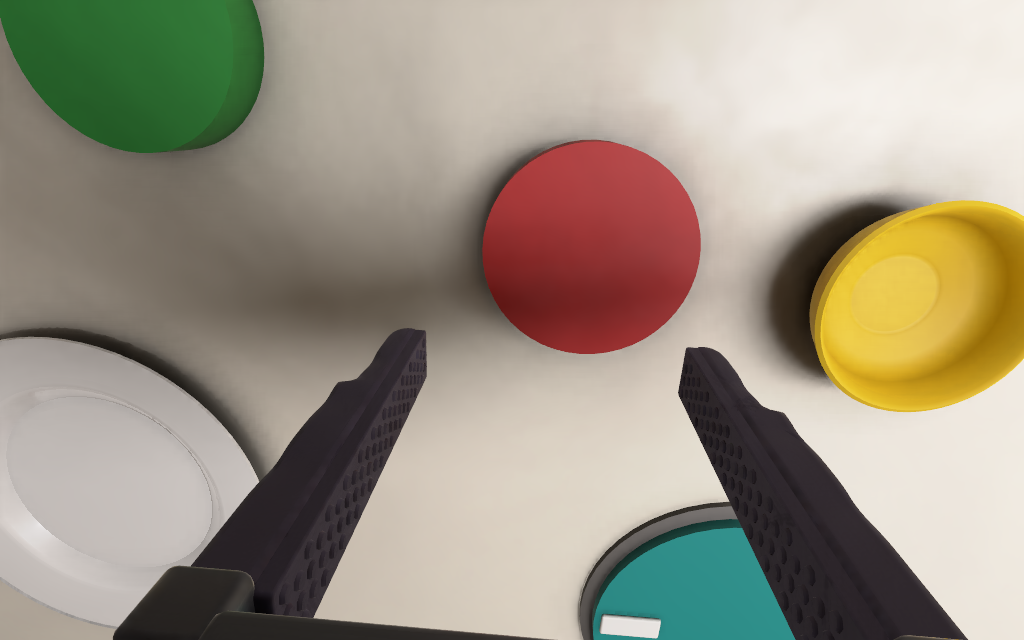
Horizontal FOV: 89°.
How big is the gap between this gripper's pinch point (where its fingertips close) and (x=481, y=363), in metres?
0.130

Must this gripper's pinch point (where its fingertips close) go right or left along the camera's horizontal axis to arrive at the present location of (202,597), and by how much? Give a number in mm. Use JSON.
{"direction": "left", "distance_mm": 54}

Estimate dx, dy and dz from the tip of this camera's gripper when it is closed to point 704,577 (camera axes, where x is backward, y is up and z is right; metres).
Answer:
(-0.155, -0.145, 0.106)

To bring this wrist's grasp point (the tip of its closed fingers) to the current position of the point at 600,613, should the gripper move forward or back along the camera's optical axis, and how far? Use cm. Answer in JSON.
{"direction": "forward", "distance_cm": 17.1}

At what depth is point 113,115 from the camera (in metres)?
0.232

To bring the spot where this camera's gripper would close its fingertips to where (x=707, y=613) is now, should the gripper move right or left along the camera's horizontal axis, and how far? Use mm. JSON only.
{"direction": "right", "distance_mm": 111}

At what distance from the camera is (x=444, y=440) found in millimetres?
313

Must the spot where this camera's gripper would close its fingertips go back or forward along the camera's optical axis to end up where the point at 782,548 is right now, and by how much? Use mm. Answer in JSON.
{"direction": "back", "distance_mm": 73}

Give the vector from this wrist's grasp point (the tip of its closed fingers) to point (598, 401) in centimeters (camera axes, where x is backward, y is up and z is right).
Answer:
(-13.1, -3.3, 3.6)

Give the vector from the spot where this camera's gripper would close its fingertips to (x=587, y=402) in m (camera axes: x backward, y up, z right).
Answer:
(-0.131, -0.034, 0.030)

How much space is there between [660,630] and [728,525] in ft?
0.300

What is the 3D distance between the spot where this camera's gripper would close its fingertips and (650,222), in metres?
0.101

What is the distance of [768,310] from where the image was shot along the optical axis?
0.273m

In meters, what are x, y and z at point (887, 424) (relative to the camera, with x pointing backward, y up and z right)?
(-0.292, -0.058, 0.210)

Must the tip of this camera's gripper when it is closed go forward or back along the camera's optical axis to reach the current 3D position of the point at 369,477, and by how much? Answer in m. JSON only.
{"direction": "back", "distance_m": 0.052}

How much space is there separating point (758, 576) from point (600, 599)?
0.098 meters

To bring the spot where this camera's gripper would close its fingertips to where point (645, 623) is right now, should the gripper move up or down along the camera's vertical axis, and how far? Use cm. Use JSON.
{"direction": "down", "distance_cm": 18.1}

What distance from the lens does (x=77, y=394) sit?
308 mm

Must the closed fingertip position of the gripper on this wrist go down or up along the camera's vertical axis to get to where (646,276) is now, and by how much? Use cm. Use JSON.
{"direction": "up", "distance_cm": 3.4}

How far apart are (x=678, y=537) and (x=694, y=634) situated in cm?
8.1
